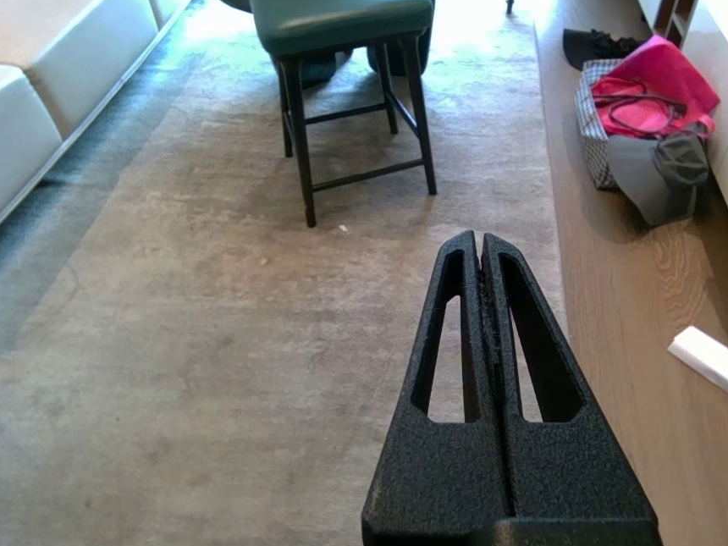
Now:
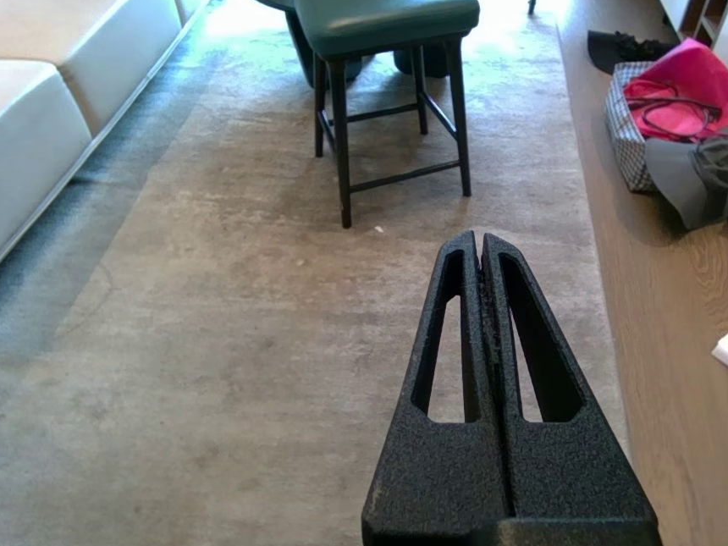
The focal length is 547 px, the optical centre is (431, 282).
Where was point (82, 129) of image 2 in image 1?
[51, 131]
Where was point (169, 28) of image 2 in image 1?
[145, 31]
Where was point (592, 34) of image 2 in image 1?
[567, 32]
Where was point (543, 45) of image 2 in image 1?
[519, 44]
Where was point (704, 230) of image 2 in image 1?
[669, 227]
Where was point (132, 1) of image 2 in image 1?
[103, 5]
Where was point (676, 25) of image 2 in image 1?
[651, 23]
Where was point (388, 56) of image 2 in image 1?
[363, 56]
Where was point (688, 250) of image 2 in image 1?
[651, 247]
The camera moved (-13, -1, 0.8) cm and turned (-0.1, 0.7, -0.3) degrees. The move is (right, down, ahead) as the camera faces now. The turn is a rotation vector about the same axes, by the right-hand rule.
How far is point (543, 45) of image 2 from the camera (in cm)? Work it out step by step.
Same point in image 1: (519, 44)
Lens distortion: small
With the camera's turn undone = (519, 44) rotated by (0.1, -0.7, 0.3) degrees = (513, 44)
Disparity in x = 513 - 543 = -30 px
Pixels from centre = 513 - 431 = 82 px
Depth = (focal length × move right - pixels from centre × move ahead) / disparity = (547 × (-13) - 82 × 0.8) / (-30) = (-7111 - 65.6) / (-30) = -7176.6 / (-30) = 239.2 cm
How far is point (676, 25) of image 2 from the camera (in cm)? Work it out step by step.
Same point in image 1: (651, 23)
Lens distortion: small
With the camera's turn undone = (651, 23) rotated by (0.1, -0.7, 0.3) degrees = (645, 24)
Disparity in x = 645 - 676 = -31 px
Pixels from centre = 645 - 431 = 214 px
Depth = (focal length × move right - pixels from centre × move ahead) / disparity = (547 × (-13) - 214 × 0.8) / (-31) = (-7111 - 171.2) / (-31) = -7282.2 / (-31) = 234.9 cm
